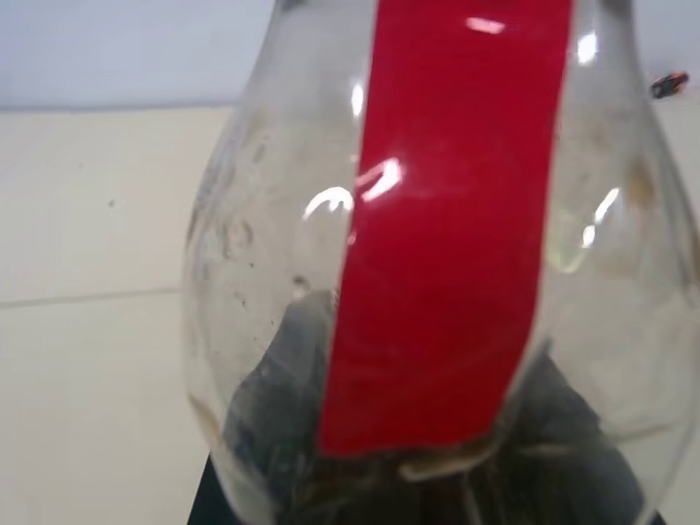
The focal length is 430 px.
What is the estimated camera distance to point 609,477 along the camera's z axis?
0.115 meters

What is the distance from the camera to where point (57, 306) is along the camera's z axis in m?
0.259

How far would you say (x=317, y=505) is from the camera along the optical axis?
0.205 feet

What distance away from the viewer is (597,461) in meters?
0.117
